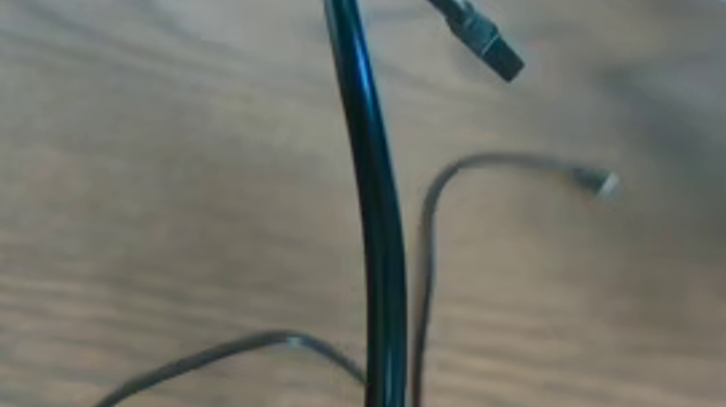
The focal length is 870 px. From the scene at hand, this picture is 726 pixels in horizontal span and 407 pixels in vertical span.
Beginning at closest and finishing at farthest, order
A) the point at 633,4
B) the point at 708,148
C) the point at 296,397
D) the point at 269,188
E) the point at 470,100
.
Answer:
the point at 296,397 → the point at 269,188 → the point at 470,100 → the point at 708,148 → the point at 633,4

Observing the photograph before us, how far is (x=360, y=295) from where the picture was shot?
47.8 cm

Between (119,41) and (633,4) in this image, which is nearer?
(119,41)

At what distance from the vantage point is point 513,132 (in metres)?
0.549

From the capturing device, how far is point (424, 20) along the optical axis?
57.2 centimetres

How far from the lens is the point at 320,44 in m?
0.536

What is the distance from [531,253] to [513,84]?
0.122 m

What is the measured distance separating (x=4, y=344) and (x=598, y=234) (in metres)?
0.337

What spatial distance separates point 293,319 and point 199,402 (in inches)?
2.53

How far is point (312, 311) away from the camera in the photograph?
451mm

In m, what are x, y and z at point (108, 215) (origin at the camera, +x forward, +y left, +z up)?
(0.445, 0.129, -0.006)

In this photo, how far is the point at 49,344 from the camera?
406 mm

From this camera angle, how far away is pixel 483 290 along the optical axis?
48.7 cm

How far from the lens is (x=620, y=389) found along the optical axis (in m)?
0.481

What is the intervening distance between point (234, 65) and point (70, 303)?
17.1 centimetres

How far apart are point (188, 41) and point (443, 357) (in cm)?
23.2

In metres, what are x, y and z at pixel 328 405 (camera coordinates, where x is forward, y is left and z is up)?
(0.430, 0.017, -0.100)

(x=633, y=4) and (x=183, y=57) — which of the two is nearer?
(x=183, y=57)

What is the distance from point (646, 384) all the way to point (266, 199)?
0.781 ft

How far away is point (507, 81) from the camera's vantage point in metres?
0.563

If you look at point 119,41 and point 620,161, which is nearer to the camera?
point 119,41

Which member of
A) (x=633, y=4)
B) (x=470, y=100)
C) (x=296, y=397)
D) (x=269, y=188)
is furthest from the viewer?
(x=633, y=4)

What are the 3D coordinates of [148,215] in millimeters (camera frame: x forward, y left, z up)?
(452, 110, -6)
